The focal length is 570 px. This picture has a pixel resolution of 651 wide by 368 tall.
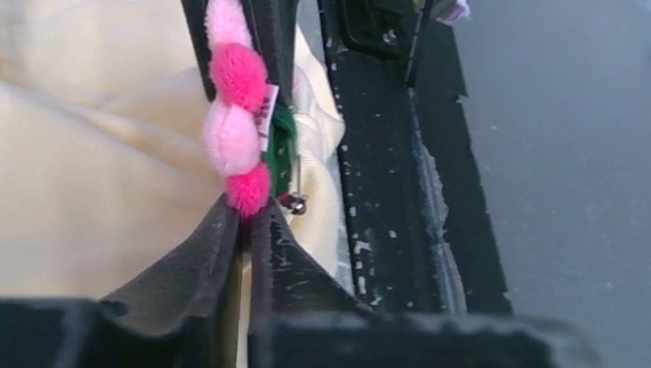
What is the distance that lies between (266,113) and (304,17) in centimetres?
26.6

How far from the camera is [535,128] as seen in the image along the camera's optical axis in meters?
0.472

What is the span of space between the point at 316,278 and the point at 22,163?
198 mm

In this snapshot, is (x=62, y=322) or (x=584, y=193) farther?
(x=584, y=193)

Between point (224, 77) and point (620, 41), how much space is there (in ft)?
2.058

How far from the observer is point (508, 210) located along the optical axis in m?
0.414

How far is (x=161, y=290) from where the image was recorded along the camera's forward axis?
8.2cm

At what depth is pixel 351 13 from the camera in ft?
1.274

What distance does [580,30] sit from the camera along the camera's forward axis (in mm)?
588

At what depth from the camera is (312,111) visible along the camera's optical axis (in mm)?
334

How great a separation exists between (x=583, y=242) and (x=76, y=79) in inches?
14.95

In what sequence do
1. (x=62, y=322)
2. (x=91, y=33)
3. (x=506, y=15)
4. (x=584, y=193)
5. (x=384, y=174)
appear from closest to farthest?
(x=62, y=322) < (x=91, y=33) < (x=384, y=174) < (x=584, y=193) < (x=506, y=15)

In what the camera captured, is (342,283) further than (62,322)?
Yes

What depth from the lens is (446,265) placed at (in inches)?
14.18

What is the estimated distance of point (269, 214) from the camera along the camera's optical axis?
0.403ft

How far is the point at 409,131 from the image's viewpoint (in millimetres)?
389

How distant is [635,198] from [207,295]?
1.724 ft

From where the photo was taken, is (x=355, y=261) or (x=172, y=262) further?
(x=355, y=261)

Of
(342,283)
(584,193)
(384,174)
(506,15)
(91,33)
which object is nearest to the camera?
(91,33)

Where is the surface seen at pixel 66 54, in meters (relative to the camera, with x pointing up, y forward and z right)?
(0.064, 0.266, -0.129)

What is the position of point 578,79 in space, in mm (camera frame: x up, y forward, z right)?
(99, 545, 235)

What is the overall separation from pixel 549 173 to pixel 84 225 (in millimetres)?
357

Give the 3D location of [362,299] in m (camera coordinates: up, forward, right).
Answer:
(-0.063, 0.320, 0.019)
